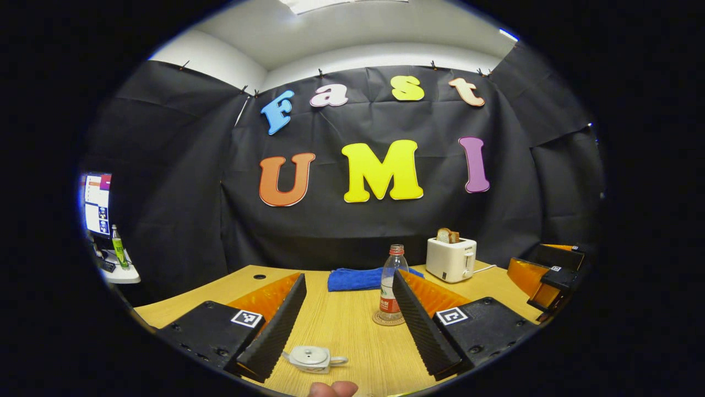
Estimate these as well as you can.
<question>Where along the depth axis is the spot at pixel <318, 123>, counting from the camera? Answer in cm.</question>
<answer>approximately 85.7 centimetres</answer>
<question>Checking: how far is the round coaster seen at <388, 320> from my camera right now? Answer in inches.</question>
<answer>approximately 12.6 inches</answer>
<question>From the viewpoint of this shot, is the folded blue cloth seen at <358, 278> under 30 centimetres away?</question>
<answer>no</answer>
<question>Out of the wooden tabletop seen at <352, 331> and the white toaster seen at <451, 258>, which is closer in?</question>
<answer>the wooden tabletop</answer>
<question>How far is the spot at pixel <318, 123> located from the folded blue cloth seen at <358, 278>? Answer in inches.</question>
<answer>approximately 34.2 inches</answer>
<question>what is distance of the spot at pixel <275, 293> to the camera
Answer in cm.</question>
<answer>approximately 10.1 centimetres</answer>
